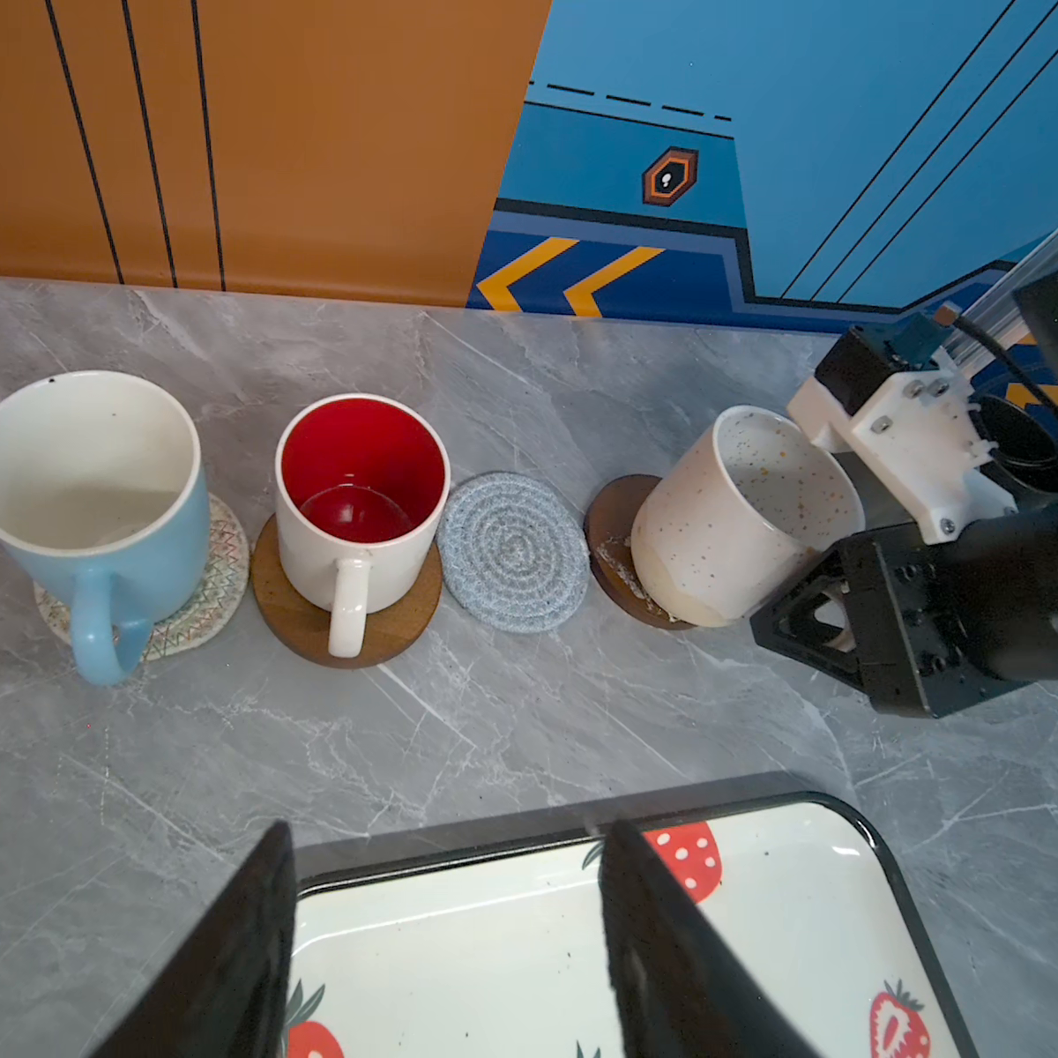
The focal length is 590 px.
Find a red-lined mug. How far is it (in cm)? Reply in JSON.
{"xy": [359, 460], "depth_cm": 33.9}
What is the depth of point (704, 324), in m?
0.60
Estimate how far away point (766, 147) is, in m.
0.46
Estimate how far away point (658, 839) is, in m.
0.31
